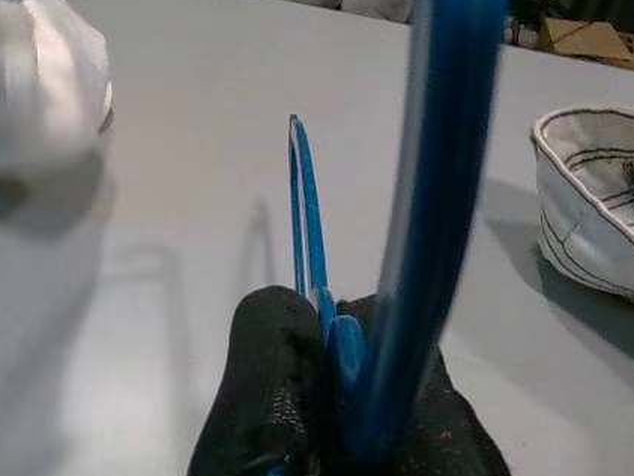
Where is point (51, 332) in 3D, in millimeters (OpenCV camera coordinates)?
(-98, 35, 217)

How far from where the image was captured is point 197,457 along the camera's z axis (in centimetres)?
6.2

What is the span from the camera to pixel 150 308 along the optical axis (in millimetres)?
236

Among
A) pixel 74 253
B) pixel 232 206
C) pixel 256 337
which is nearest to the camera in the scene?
pixel 256 337

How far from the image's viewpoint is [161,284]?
0.248m

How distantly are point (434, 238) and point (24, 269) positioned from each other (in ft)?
0.748

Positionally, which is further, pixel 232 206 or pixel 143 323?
pixel 232 206

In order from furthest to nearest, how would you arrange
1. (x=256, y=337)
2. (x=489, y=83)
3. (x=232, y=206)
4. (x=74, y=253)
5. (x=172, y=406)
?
1. (x=232, y=206)
2. (x=74, y=253)
3. (x=172, y=406)
4. (x=256, y=337)
5. (x=489, y=83)

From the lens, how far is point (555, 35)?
1277 millimetres

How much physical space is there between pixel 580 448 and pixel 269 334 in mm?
181

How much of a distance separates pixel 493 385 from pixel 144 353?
0.132 meters

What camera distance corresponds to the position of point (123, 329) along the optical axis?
22.4 centimetres

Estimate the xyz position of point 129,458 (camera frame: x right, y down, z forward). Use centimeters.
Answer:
(-5.8, 6.8, 18.0)

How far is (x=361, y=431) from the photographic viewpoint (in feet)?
0.199

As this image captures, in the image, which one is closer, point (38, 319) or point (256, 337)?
point (256, 337)

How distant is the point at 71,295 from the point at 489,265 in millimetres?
192

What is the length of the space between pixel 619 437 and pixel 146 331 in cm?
17.8

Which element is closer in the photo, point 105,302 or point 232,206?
point 105,302

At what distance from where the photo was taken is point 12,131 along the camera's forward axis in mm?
249

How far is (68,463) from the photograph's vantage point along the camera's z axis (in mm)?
175

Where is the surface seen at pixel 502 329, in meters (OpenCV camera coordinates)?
(0.078, 0.039, 0.260)

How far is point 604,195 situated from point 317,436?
0.303 metres

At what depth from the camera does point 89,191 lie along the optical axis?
29.6cm
